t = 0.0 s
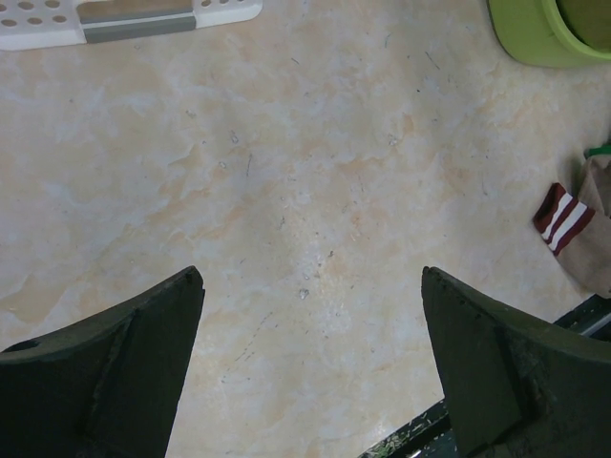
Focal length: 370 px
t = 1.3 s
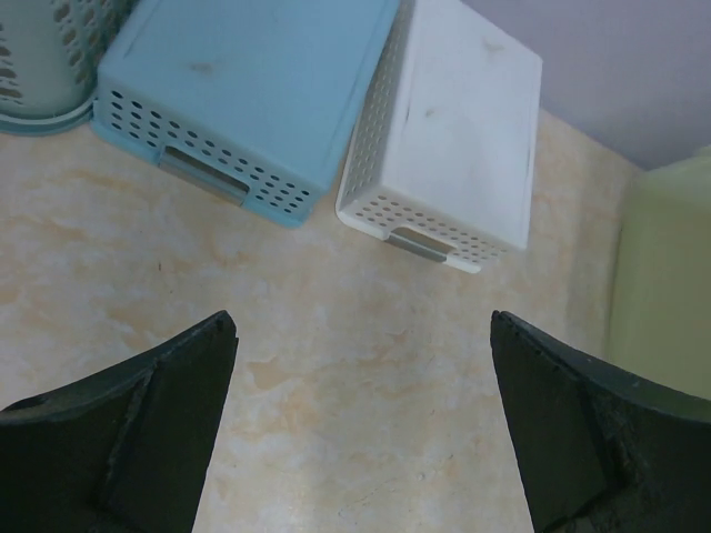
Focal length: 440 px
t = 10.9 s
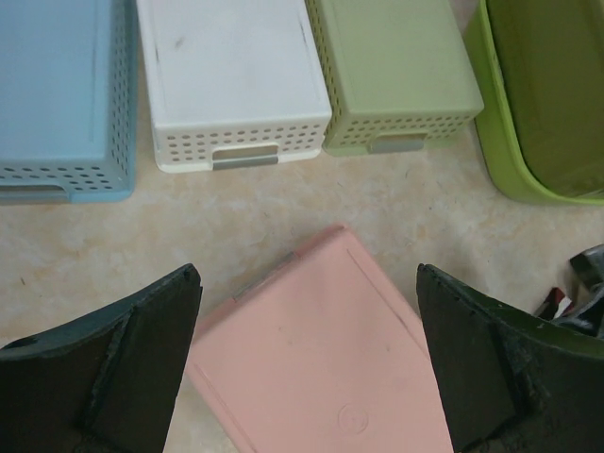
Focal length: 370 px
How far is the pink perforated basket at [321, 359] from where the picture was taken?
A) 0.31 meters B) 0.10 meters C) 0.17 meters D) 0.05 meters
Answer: A) 0.31 meters
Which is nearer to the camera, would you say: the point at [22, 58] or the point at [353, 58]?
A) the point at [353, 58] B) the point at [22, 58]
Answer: B) the point at [22, 58]
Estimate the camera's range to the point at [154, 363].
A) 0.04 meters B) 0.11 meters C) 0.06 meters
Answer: B) 0.11 meters
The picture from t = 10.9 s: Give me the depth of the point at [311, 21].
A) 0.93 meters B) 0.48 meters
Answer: B) 0.48 meters
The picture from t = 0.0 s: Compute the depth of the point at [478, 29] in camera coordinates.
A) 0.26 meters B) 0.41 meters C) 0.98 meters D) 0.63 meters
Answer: B) 0.41 meters
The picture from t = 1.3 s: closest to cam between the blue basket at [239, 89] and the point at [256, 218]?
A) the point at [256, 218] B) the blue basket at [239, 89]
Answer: B) the blue basket at [239, 89]
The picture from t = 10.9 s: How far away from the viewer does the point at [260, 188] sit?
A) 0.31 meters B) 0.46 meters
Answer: B) 0.46 meters
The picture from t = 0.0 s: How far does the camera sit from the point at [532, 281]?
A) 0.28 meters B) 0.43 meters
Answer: B) 0.43 meters
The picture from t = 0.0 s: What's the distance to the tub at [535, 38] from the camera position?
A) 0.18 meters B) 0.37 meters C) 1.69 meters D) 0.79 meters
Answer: B) 0.37 meters
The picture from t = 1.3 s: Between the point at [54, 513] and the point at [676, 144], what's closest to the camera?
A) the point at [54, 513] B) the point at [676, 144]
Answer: A) the point at [54, 513]
